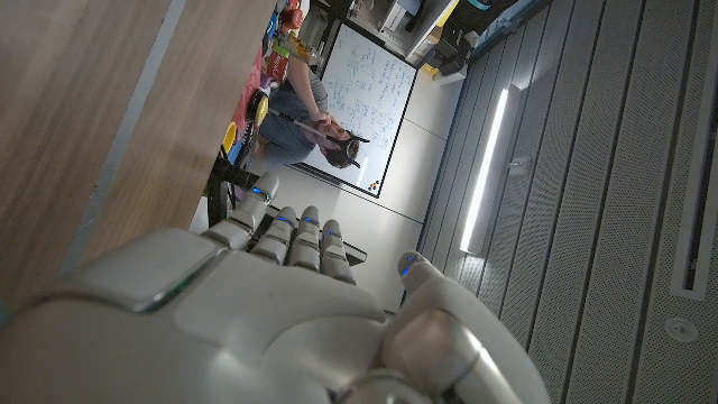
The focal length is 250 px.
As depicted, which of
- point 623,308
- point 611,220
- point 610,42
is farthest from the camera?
point 610,42

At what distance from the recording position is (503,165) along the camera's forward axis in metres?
1.881

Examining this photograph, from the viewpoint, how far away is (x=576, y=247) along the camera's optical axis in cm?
127.2

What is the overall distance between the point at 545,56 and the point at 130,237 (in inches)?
99.08

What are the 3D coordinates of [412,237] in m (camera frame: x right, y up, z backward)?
(0.601, -0.280, -2.568)

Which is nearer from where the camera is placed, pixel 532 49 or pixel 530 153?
pixel 530 153

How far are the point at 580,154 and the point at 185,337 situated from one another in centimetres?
190.0

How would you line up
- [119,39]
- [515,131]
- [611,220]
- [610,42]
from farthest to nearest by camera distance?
[515,131] → [610,42] → [611,220] → [119,39]

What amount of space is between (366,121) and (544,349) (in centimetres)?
183.9

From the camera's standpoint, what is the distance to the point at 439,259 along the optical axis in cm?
221.5

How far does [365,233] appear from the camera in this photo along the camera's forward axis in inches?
95.41

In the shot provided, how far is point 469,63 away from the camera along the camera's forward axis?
9.123ft

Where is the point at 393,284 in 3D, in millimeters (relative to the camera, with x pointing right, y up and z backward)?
(394, -713, -2508)

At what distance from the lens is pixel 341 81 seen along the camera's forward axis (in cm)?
209.7

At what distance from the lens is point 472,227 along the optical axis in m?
1.813

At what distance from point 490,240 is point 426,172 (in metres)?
1.049

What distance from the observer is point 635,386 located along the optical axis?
0.941 meters

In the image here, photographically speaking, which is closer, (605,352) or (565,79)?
(605,352)

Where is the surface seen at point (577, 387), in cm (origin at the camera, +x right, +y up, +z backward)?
(98.3, -73.2, -109.6)

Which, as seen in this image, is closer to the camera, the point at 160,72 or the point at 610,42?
the point at 160,72

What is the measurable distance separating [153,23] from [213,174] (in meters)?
0.344

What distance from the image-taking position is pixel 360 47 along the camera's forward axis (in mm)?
2152

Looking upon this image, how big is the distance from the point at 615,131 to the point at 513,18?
1.552 metres
